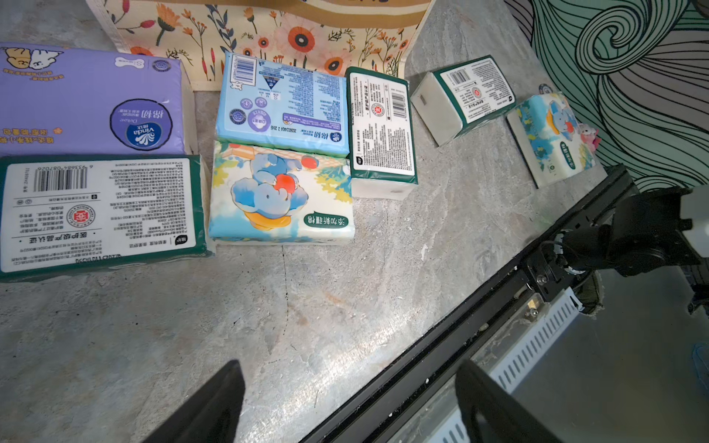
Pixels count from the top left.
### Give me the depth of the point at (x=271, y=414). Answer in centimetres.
25.4

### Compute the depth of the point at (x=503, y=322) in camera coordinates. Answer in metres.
0.361

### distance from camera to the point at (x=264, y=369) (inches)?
10.2

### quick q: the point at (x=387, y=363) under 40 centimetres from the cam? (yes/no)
Yes.

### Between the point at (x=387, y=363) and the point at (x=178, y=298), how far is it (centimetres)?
24.0

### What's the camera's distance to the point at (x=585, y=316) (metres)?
0.409

